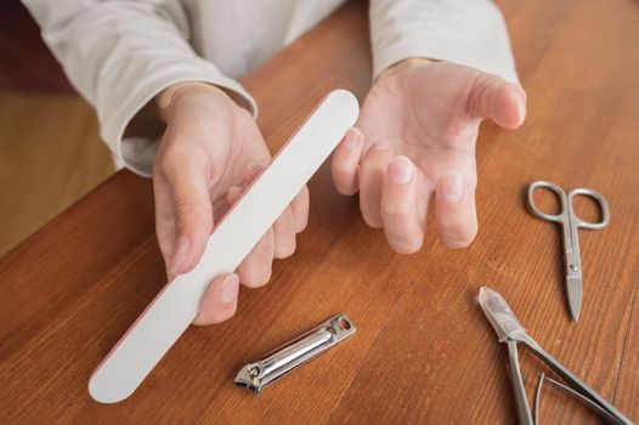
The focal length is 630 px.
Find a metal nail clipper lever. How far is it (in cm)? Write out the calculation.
Pixel: (294, 353)
Opposite edges: (237, 385), (351, 322)
Apparent size = sqrt((351 - 237)^2 + (385 - 322)^2) = 130 px
Physical size: about 6.2 cm
Distance = focal length * physical size / apparent size = 630 * 6.2 / 130 = 30.0 cm
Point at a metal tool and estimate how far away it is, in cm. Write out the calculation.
Pixel: (570, 234)
Opposite edges: (560, 187), (578, 318)
Apparent size = sqrt((578 - 560)^2 + (318 - 187)^2) = 132 px
Physical size: about 7.2 cm
Distance = focal length * physical size / apparent size = 630 * 7.2 / 132 = 34.4 cm
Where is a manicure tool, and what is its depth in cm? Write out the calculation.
Pixel: (222, 248)
Opposite edges: (99, 401), (351, 95)
Apparent size = sqrt((351 - 99)^2 + (401 - 95)^2) = 396 px
Physical size: about 18.5 cm
Distance = focal length * physical size / apparent size = 630 * 18.5 / 396 = 29.4 cm
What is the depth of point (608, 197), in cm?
37.6
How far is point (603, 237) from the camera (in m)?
0.36
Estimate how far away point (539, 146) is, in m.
0.40
